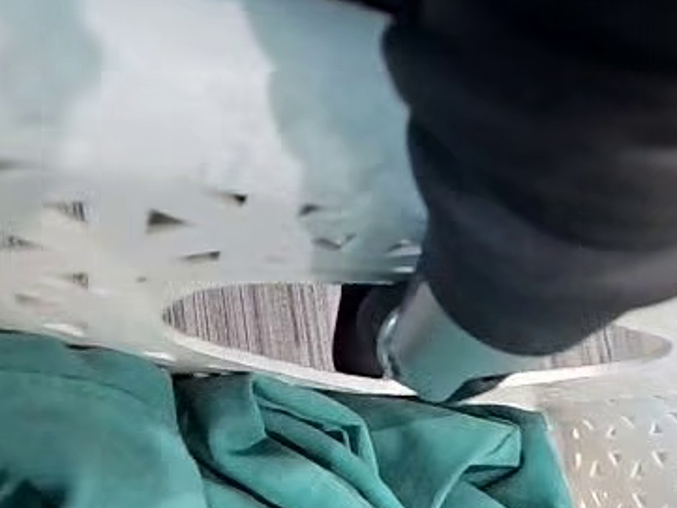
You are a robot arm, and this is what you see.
[request] am i right that the spot at pixel 325,274 is further from camera than the spot at pixel 464,132
[reply] yep
[request] Is the spot at pixel 66,338 further away from the camera than the spot at pixel 184,203?
[reply] yep
[request] From the camera's point of view, is the spot at pixel 300,454 or the spot at pixel 239,272 farther away? Reply in plain English.
[reply] It's the spot at pixel 300,454.
